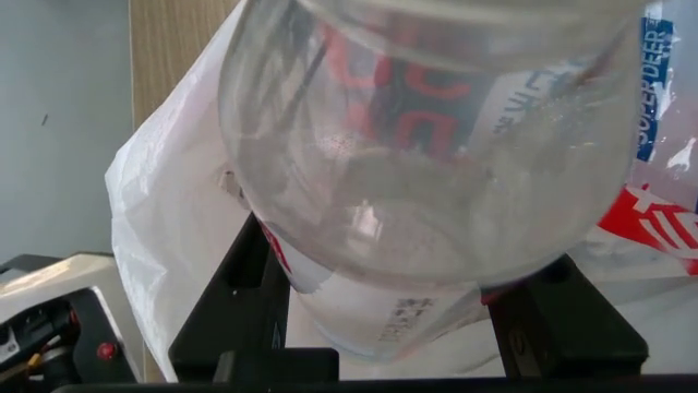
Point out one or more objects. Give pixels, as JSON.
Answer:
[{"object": "bag", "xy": [165, 218]}, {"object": "bottle", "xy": [436, 142]}]

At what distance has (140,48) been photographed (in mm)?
213
